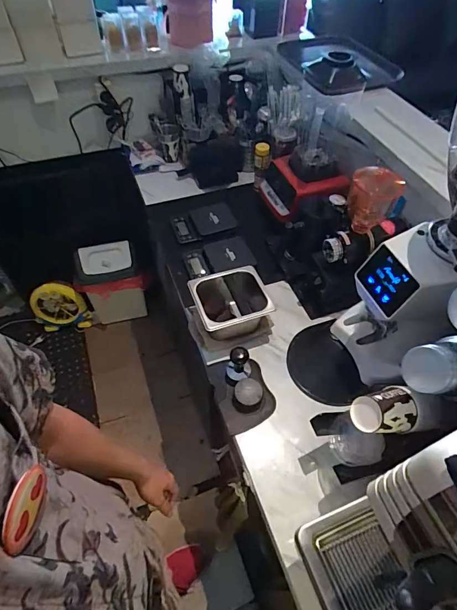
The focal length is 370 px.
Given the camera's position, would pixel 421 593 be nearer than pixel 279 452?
Yes

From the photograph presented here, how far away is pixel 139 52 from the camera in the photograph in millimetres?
1219

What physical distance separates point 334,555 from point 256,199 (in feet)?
3.227

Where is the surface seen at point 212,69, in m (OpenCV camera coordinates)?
(-0.053, -0.798, 1.264)

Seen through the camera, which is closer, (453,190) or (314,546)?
(314,546)

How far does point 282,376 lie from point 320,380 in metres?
0.089

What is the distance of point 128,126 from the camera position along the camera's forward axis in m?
1.313

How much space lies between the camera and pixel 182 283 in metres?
1.048

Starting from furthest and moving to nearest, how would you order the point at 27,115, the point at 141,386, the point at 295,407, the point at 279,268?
the point at 141,386 → the point at 27,115 → the point at 279,268 → the point at 295,407

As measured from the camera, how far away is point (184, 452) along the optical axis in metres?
1.499

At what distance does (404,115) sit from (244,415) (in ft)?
3.127

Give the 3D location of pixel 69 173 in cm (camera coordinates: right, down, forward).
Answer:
(-58.4, -48.4, 137.4)

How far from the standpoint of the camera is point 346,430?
68.1cm

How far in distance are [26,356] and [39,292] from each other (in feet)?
4.486

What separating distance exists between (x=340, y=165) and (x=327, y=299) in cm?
38.5

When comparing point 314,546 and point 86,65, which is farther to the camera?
point 86,65

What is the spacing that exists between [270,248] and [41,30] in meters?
0.955

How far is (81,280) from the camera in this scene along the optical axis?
1.602 meters

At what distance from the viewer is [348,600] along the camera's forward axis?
50.3cm

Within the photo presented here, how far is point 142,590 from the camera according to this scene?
38.9 cm

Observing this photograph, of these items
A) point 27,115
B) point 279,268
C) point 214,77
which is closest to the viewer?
point 279,268

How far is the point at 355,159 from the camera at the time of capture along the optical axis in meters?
1.016

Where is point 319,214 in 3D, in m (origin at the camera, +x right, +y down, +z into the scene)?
(0.238, -0.236, 0.975)
